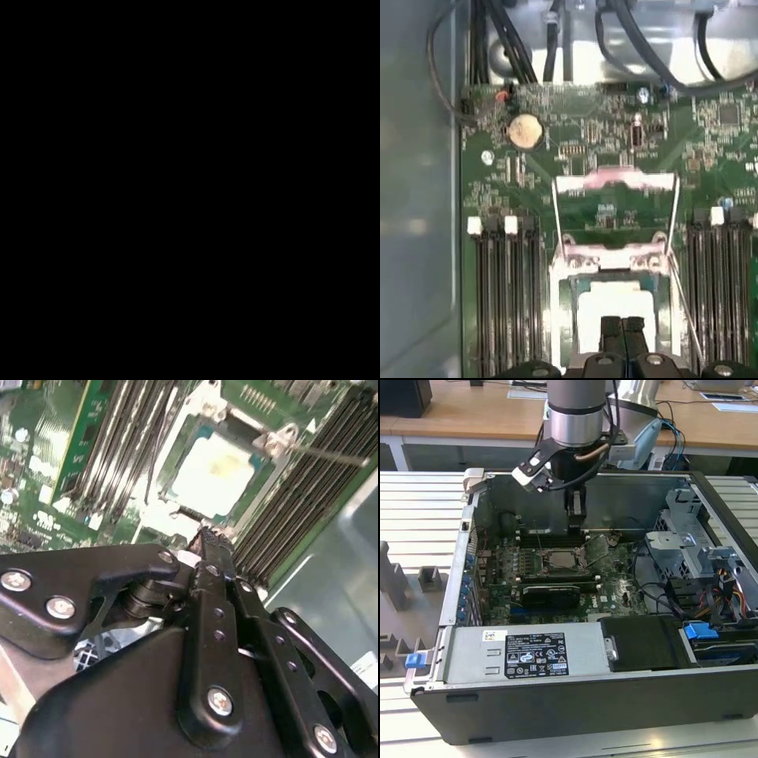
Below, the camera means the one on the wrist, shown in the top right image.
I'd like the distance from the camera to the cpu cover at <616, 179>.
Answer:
23.2 centimetres
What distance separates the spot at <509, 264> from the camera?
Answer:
23.4 centimetres
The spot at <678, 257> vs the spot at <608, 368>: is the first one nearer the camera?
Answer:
no
